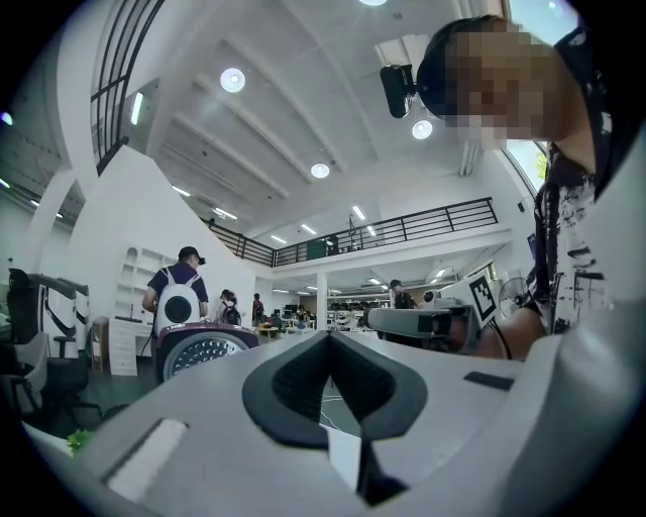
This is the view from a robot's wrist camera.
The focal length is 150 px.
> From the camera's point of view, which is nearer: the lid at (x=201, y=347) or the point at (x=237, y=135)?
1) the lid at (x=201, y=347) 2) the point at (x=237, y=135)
1
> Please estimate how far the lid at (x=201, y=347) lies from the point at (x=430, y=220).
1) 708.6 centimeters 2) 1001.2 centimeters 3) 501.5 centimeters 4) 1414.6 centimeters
3
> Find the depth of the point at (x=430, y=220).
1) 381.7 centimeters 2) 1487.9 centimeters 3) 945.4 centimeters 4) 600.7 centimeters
1
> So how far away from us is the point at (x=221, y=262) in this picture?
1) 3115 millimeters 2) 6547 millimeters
1
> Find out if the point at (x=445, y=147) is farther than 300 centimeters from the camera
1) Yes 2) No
1
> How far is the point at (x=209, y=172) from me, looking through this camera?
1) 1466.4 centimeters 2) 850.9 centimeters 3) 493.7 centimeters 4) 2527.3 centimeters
3
